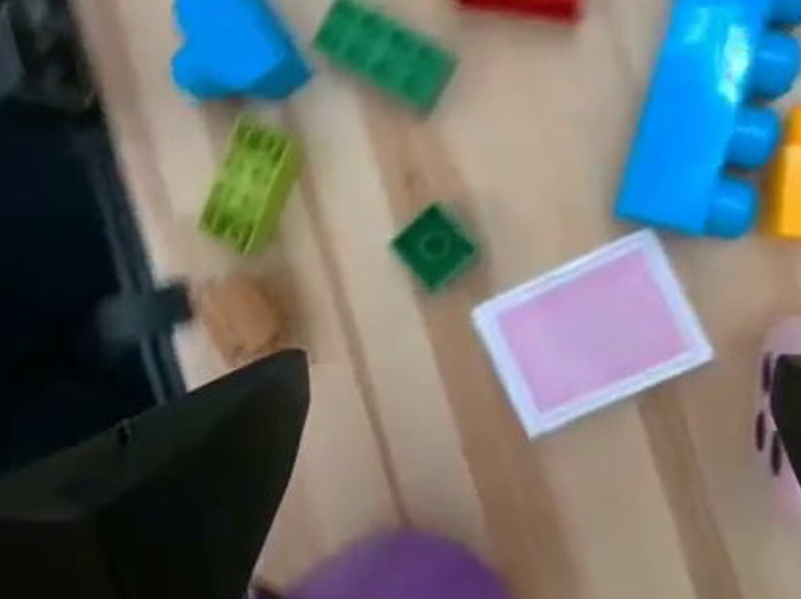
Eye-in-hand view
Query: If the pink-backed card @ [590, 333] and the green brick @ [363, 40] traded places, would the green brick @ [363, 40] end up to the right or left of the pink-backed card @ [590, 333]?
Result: right
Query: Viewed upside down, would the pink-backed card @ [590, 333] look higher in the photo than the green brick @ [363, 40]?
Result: yes
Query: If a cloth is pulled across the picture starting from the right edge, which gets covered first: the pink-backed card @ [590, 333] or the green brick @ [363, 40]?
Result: the pink-backed card
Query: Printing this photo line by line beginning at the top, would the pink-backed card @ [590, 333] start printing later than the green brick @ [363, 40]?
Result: yes
